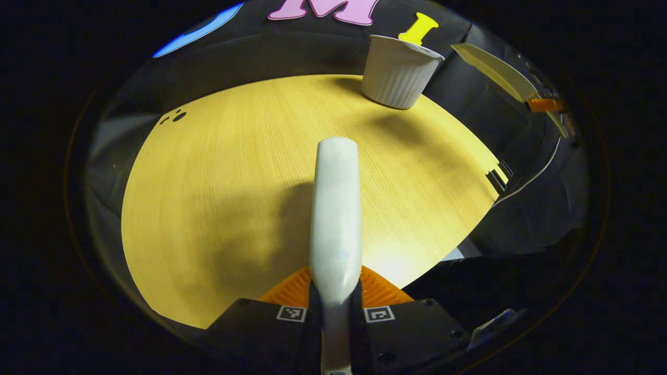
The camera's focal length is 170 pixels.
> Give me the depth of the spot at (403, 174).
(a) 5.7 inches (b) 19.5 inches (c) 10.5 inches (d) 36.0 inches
c
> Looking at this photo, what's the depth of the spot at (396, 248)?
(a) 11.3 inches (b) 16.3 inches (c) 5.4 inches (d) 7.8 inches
d
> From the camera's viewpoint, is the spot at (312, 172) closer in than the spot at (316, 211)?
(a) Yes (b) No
b
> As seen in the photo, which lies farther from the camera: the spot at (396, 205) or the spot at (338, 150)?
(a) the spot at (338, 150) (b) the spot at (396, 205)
b
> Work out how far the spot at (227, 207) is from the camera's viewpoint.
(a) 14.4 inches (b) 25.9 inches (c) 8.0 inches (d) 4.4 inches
c
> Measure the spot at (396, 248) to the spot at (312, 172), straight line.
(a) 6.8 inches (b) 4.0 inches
a
